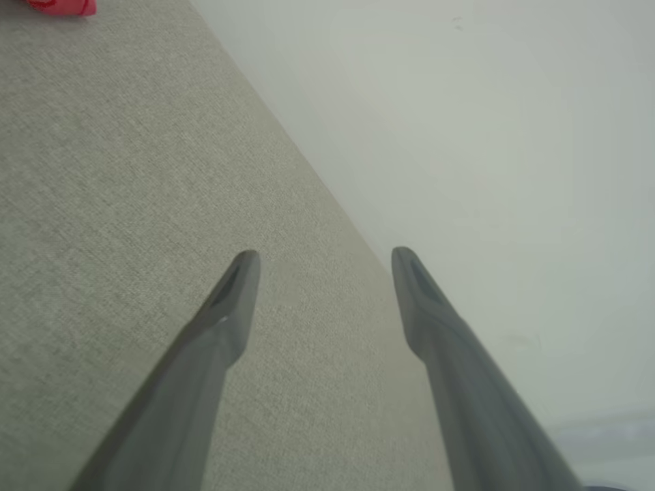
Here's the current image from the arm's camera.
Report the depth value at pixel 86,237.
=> 0.167 m.
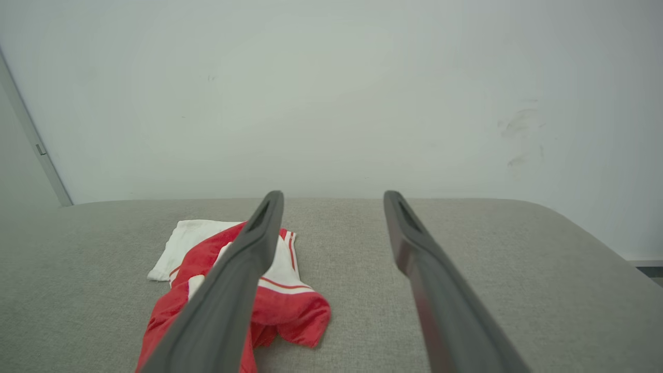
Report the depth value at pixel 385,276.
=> 0.296 m.
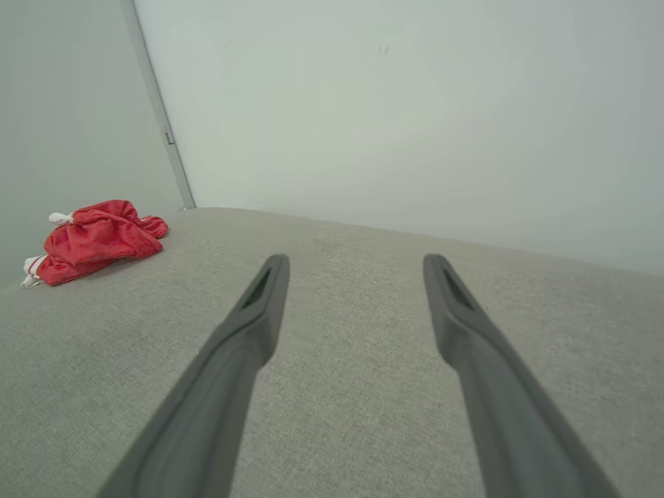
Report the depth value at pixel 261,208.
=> 0.905 m.
